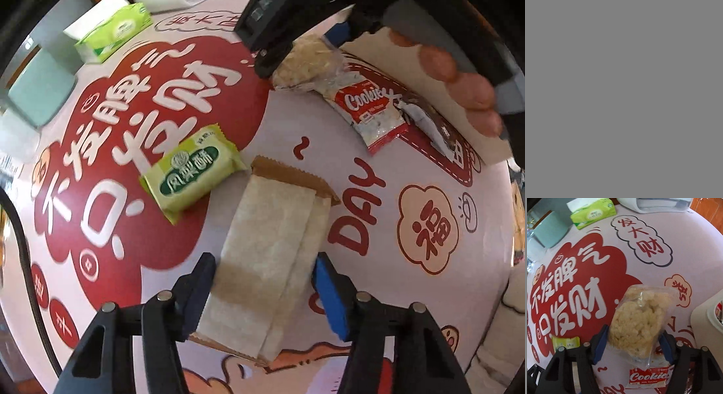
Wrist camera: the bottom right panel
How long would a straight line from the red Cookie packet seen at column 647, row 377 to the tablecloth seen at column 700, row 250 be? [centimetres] 27.4 cm
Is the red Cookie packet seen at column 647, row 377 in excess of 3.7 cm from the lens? Yes
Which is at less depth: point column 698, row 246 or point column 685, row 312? Point column 685, row 312
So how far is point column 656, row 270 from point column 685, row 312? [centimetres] 8.3 cm
